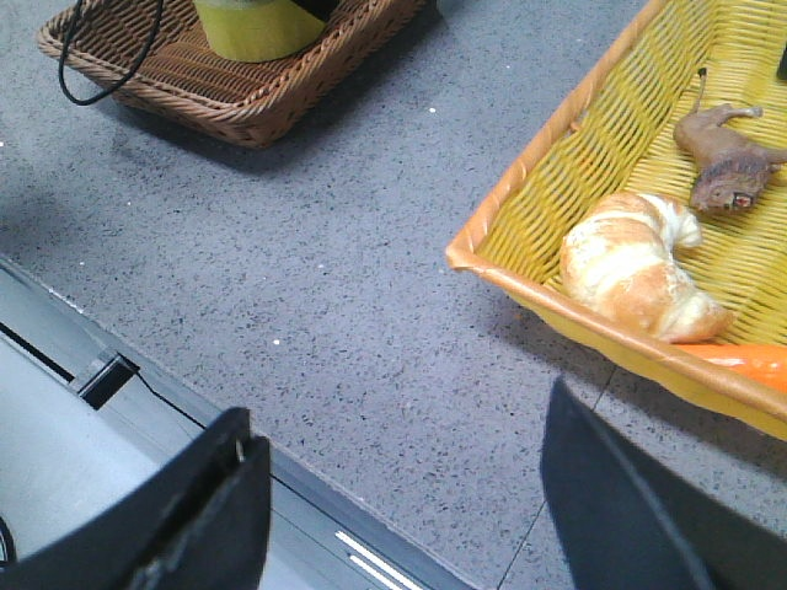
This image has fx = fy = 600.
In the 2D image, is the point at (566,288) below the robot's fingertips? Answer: no
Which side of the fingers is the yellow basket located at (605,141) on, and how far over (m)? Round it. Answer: right by 0.14 metres
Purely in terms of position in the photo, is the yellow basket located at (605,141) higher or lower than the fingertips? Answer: higher
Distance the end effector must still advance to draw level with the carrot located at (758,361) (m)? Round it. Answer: 0.16 metres
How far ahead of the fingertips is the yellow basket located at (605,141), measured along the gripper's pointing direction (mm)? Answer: 311 millimetres
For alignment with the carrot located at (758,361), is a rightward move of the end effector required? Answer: yes
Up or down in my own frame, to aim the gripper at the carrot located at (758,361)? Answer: down
